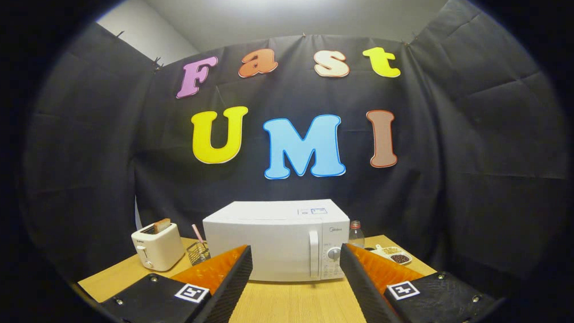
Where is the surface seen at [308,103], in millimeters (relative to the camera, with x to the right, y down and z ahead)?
(94, -307, 826)

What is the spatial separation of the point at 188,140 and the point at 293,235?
77.1 cm

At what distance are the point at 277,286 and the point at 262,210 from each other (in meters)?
0.272

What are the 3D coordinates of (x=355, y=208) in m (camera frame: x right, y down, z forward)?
(0.299, 0.236, 0.756)

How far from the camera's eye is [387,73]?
2.563ft

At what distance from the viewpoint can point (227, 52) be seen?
0.942 m

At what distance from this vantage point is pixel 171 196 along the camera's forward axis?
2.792 feet

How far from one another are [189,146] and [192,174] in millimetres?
169

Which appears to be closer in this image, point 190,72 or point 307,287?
point 307,287

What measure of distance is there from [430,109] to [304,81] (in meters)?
0.644

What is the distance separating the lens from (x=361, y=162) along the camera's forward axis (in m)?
0.768

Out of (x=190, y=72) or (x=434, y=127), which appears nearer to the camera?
(x=434, y=127)

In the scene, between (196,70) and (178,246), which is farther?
(196,70)

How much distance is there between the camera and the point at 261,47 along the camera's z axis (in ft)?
3.012

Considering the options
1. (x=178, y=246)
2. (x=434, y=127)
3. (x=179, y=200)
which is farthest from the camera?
(x=179, y=200)

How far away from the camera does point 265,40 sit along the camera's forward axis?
923 millimetres

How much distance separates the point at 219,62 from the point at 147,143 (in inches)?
27.57

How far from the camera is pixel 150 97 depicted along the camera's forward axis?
94.5cm

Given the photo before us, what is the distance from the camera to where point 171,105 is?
3.030 feet

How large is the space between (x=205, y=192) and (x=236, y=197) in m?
0.170

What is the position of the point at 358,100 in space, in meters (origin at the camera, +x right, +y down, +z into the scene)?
(0.328, -0.334, 0.791)

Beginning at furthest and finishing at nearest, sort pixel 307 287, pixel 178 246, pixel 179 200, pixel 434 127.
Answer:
pixel 179 200 > pixel 434 127 > pixel 178 246 > pixel 307 287

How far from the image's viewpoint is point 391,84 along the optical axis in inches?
30.46
